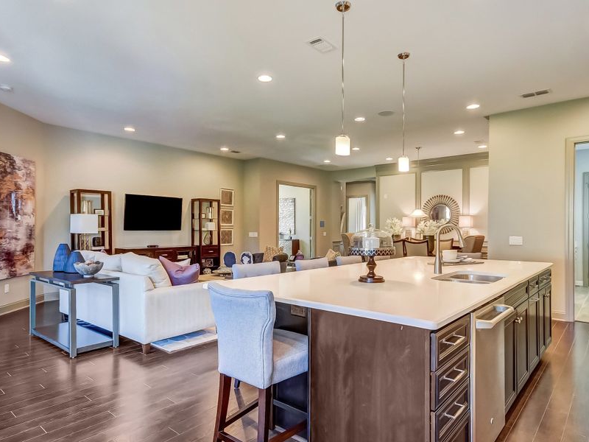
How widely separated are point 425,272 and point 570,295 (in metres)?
3.02

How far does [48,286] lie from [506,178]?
732 cm

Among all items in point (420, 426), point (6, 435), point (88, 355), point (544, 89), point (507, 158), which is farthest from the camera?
point (507, 158)

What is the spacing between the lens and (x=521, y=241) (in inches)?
196

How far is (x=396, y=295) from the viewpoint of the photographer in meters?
1.99

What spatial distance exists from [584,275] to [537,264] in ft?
16.7

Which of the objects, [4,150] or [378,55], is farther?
[4,150]

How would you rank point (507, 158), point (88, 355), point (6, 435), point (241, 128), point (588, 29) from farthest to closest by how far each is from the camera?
point (241, 128), point (507, 158), point (88, 355), point (588, 29), point (6, 435)

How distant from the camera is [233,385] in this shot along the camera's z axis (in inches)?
115

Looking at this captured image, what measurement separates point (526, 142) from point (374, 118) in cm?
211

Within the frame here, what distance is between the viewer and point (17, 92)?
4656 mm

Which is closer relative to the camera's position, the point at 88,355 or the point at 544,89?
the point at 88,355

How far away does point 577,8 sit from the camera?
8.70 feet

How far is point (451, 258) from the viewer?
3555 mm

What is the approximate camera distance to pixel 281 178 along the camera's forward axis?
30.8ft

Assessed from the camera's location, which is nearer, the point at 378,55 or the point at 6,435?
the point at 6,435

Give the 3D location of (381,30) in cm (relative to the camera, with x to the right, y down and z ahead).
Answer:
(72, -158, 302)

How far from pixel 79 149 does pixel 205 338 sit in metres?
4.50

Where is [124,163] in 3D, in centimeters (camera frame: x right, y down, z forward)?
(-323, -108, 708)

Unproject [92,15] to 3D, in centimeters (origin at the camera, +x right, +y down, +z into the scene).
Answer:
(-155, -158, 287)

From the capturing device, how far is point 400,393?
1.56 meters

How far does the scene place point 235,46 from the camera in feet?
11.0

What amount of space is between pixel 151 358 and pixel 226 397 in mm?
1772
